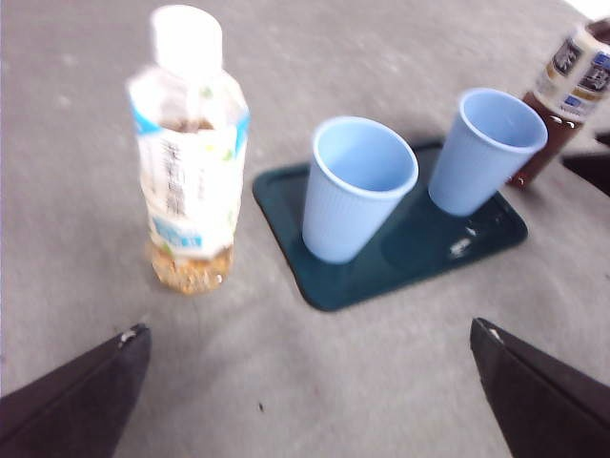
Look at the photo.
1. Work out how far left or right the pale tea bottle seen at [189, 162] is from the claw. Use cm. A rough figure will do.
7 to the left
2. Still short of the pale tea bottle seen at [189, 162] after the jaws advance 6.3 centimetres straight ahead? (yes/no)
Yes.
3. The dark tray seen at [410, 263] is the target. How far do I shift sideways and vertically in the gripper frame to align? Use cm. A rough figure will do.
9 to the right; 11 down
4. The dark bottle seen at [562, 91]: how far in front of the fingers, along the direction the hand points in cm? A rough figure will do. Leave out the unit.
33
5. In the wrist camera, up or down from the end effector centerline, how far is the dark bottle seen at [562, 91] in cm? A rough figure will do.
5 up
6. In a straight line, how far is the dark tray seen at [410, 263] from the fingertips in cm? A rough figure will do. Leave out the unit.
31
